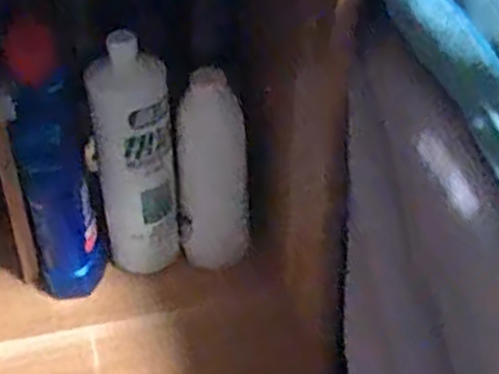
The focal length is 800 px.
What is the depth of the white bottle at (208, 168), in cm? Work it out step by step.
Opposite edges: (208, 66), (217, 269)
Physical span ~ 20.0 cm
Span in pixels = sqrt((217 - 208)**2 + (269 - 66)**2) = 203 px
Depth = focal length * physical span / span in pixels = 800 * 20.0 / 203 = 78.8 cm
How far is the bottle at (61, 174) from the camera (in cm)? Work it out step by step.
Opposite edges: (21, 14), (79, 297)
Physical span ~ 26.5 cm
Span in pixels = sqrt((79 - 21)**2 + (297 - 14)**2) = 289 px
Depth = focal length * physical span / span in pixels = 800 * 26.5 / 289 = 73.4 cm
